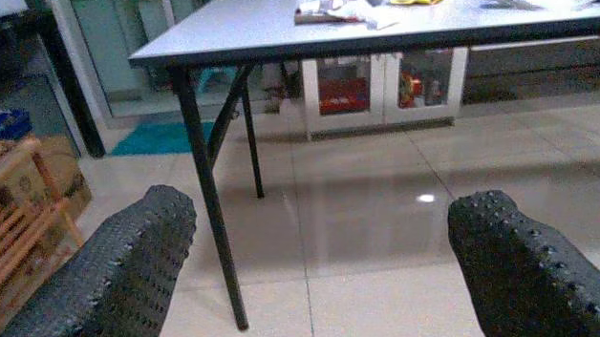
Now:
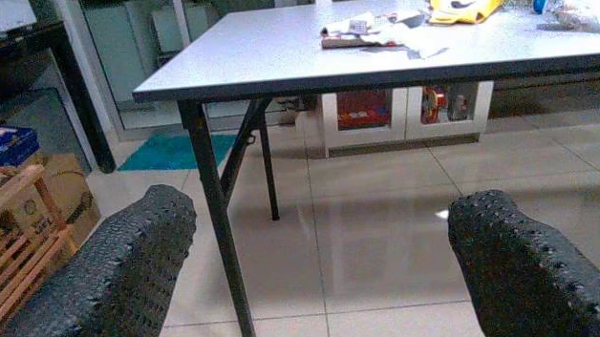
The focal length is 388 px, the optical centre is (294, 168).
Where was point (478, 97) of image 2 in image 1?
[450, 84]
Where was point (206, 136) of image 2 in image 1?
[194, 101]
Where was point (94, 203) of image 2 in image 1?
[85, 185]
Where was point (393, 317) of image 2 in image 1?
[368, 279]
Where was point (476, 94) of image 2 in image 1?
[448, 81]
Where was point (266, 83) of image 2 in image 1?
[246, 50]
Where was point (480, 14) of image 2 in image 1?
out of view
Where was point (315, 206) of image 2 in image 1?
[298, 186]
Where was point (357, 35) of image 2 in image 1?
[325, 12]
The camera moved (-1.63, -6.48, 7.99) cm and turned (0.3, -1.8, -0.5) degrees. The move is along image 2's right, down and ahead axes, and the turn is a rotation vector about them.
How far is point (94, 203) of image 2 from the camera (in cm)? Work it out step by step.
Match in image 1: (85, 185)
Lens distortion: small
With the camera's turn undone = (85, 185) rotated by (-0.3, 1.8, 0.5) degrees = (100, 185)
Disparity in y = 185 - 203 = -18 px
Pixels from centre = 185 - 168 = 17 px
Depth = (focal length · move down - pixels from centre · move ahead) / disparity = (388 · (-6.48) - 17 · 7.99) / (-18) = (-2514.24 - 135.83) / (-18) = -2650.07 / (-18) = 147.2 cm
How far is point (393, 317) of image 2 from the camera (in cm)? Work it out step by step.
Match in image 1: (368, 279)
Lens distortion: small
With the camera's turn undone = (368, 279) rotated by (-0.3, 1.8, 0.5) degrees = (380, 283)
Disparity in y = 283 - 317 = -34 px
Pixels from centre = 283 - 168 = 115 px
Depth = (focal length · move down - pixels from centre · move ahead) / disparity = (388 · (-6.48) - 115 · 7.99) / (-34) = (-2514.24 - 918.85) / (-34) = -3433.09 / (-34) = 101.0 cm
